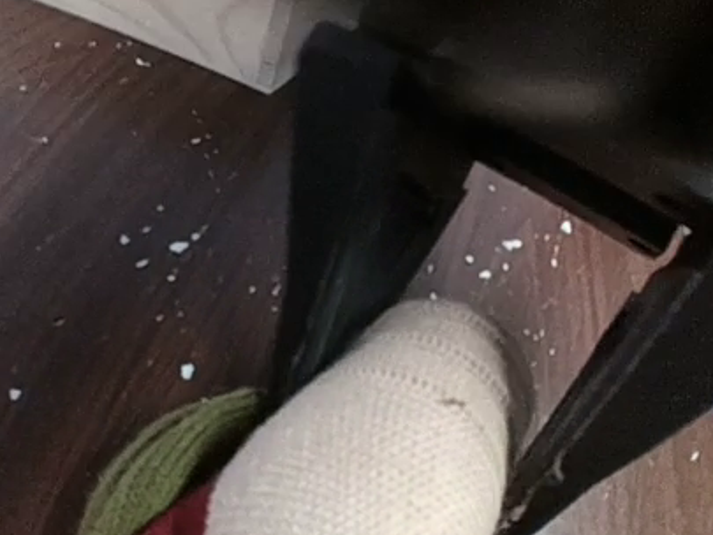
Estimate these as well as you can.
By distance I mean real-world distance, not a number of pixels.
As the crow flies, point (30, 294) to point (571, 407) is thirteen centimetres.
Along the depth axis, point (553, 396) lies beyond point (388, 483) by nine centimetres.
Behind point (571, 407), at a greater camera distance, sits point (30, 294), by five centimetres.
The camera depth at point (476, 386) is nine centimetres.
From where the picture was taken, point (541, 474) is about nine centimetres away.
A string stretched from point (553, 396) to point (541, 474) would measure eight centimetres.
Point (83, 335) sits thirteen centimetres from the camera.
